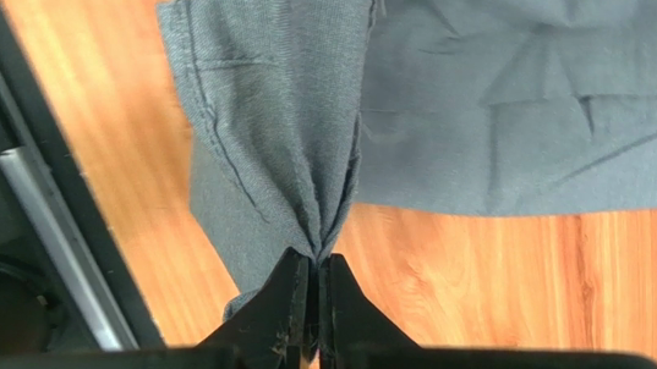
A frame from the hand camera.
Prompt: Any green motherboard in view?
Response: Nope.

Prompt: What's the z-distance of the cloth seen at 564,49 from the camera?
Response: 26.6 centimeters.

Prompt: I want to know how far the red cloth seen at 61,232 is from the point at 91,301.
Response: No red cloth in view, so I can't say.

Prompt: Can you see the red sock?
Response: Nope.

